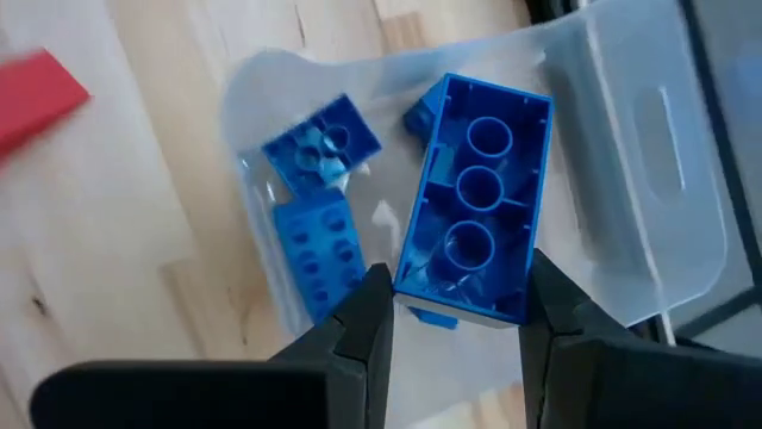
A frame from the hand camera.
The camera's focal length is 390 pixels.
What is the true length of the blue block near (329, 143), not its size in pixels? Use inches.
=> close to 1.9 inches
gripper aperture needed for the blue block near (329, 143)? Use inches.
=> About 1.2 inches across.
What depth does the camera see the red block near (41, 91) at? Use inches.
=> The camera is 6.8 inches from the red block near (41, 91).
At what distance from the camera does the blue block near (329, 143) appear? Use inches.
=> Looks like 7.2 inches.
